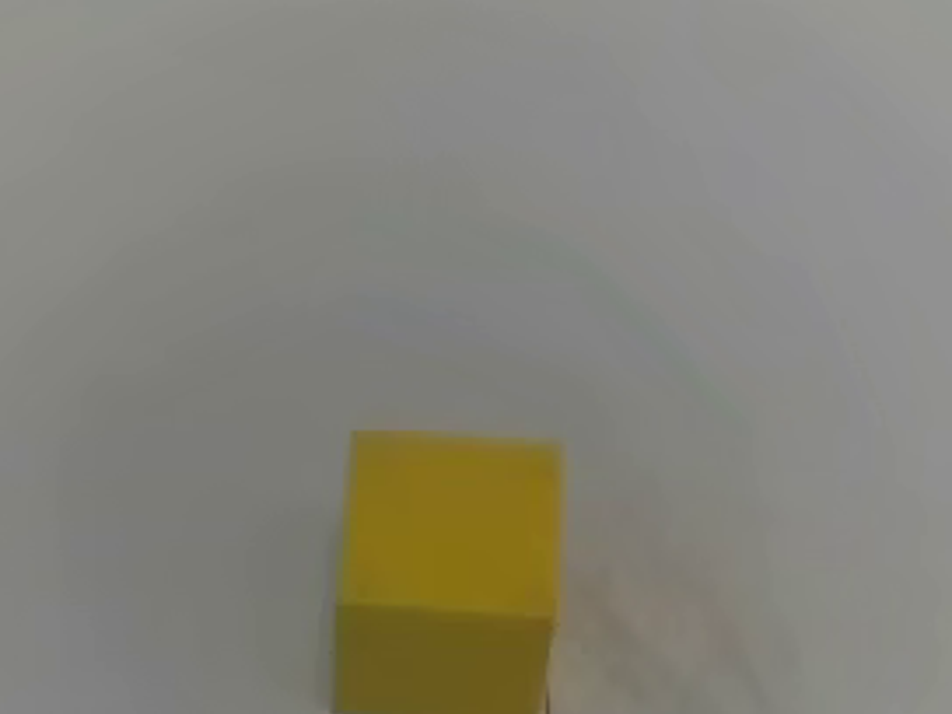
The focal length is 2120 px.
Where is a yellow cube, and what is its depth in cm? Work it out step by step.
Position in the image: (446, 607)
Opposite edges: (342, 572), (559, 587)
Apparent size = √((559 − 342)² + (587 − 572)²) = 218 px
Actual size ≈ 3.4 cm
Distance = focal length × actual size ÷ apparent size = 2120 × 3.4 ÷ 218 = 33.1 cm
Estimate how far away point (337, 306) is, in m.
0.414
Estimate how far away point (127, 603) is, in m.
0.374
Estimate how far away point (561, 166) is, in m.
0.436
